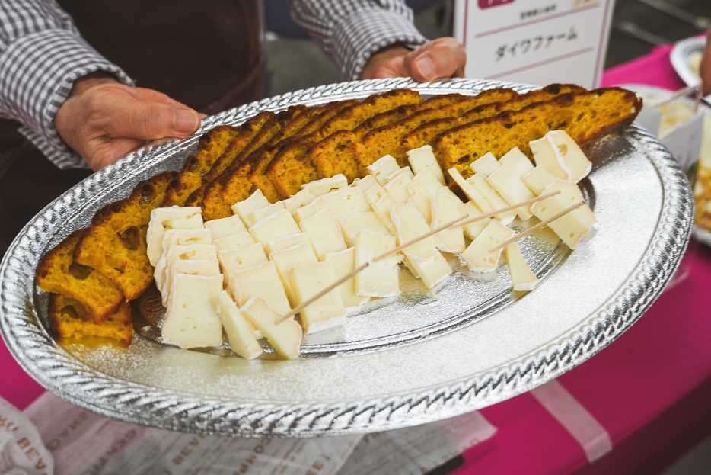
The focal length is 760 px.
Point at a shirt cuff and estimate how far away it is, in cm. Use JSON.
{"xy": [370, 38], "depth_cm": 77.3}
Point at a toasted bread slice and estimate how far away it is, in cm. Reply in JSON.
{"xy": [537, 124], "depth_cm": 61.4}
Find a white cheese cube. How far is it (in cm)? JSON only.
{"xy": [192, 312], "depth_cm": 50.0}
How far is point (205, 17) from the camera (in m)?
0.780
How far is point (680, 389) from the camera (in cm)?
61.9
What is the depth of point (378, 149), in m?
0.602
